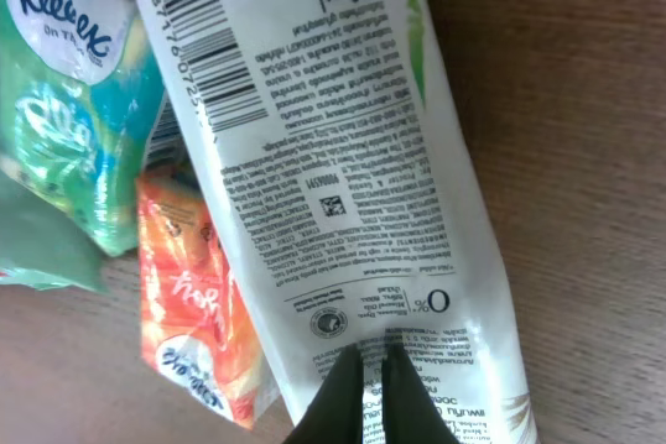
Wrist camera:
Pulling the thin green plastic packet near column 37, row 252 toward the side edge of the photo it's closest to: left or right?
left
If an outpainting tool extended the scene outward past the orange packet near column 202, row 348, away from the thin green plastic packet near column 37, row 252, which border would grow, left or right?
right
